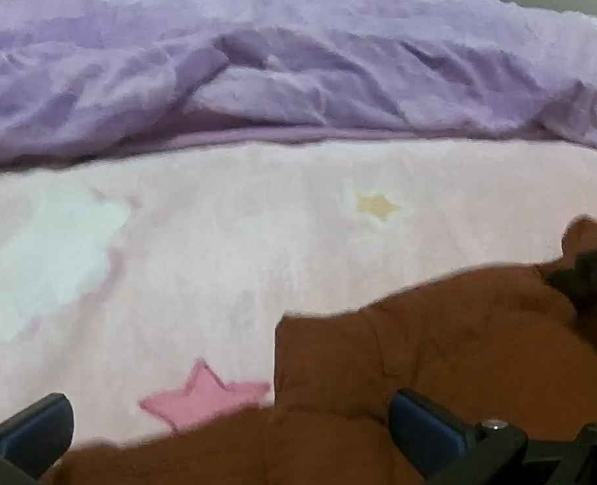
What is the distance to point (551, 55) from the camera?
1.706 feet

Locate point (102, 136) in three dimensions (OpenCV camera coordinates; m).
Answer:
(-0.153, -0.086, 0.361)

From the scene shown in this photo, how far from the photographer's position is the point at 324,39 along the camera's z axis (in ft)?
1.461

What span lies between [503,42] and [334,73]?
0.250 m

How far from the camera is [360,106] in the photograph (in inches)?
16.75

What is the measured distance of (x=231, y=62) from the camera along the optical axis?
418mm

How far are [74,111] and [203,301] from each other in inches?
8.71

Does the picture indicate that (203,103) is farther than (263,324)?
Yes

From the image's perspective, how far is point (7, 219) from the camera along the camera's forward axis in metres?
0.291

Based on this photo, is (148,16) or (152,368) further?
(148,16)

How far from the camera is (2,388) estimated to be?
0.610 ft

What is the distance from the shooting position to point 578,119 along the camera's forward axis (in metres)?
0.466

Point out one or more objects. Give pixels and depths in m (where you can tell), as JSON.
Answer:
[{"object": "rumpled purple quilt", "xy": [155, 61], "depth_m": 0.402}, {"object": "brown garment", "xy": [385, 375]}, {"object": "pink patterned bedsheet", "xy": [24, 258], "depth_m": 0.260}]

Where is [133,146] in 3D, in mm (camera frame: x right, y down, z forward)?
(-133, -80, 381)

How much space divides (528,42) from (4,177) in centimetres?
63.4

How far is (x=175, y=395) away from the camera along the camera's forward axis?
20.0 cm

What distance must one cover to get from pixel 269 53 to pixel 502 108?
0.239 metres

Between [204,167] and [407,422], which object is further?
[204,167]
